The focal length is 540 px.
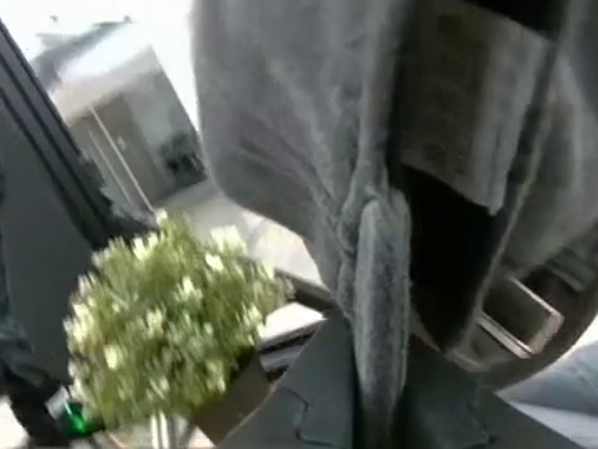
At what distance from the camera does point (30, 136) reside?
0.524m

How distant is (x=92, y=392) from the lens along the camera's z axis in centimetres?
41.6

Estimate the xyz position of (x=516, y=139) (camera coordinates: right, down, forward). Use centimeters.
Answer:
(3.5, -1.4, 8.7)

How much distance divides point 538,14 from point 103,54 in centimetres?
471.6

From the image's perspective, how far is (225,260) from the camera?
433 mm

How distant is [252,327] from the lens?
42.5cm

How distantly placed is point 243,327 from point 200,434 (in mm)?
195

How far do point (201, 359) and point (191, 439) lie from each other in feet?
0.618

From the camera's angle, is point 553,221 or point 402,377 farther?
point 553,221

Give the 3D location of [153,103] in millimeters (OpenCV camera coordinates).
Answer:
(-1174, -976, 4411)

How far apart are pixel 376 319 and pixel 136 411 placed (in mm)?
365

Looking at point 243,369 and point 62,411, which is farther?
point 62,411

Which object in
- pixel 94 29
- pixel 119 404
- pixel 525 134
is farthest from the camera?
pixel 94 29

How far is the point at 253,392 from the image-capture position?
464 mm

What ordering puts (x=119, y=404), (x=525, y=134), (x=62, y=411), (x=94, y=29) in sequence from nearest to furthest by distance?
(x=525, y=134) < (x=119, y=404) < (x=62, y=411) < (x=94, y=29)

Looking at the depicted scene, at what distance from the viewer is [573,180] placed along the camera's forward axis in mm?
96

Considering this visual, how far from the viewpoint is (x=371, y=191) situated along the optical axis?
79 millimetres

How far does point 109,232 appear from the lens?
536 mm

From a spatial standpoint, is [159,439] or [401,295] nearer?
[401,295]

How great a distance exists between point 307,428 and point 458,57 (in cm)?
5.8

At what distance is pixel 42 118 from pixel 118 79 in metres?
4.171

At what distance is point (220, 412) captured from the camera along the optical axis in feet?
1.468

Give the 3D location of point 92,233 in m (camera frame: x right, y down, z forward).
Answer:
(-0.205, 0.009, 0.538)
